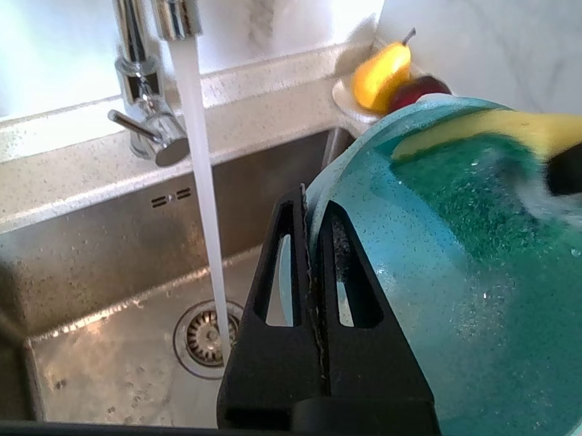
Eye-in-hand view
Question: From the camera, how far is the drain @ 205,337?
Answer: 21.4 inches

Question: What's the as-the-crow-flies distance from the drain @ 205,337 to the chrome faucet @ 145,74?
Answer: 13.4 inches

Question: How far does the camera sit from the surface at 130,165?
Answer: 18.2 inches

Question: What depth does the camera see the chrome faucet @ 145,74 at?
Answer: 15.9 inches

Question: how far is the surface at 75,178 from the surface at 131,204 in real life
Answer: 2.7 inches

Question: Measure how far the surface at 68,134 and the surface at 160,157 are from each other.
Answer: 5.6 inches

